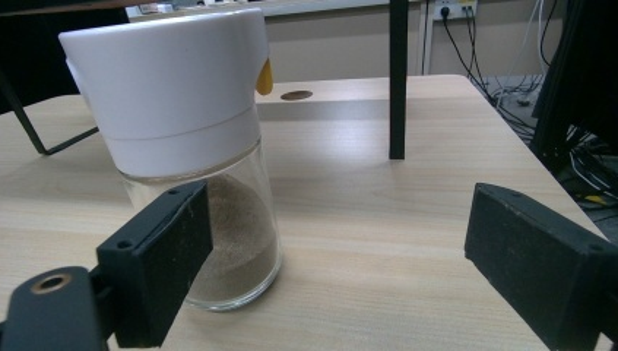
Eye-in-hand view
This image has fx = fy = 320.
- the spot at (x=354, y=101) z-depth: 16.5 inches
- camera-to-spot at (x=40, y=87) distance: 46.5 inches
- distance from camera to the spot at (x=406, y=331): 5.1 inches
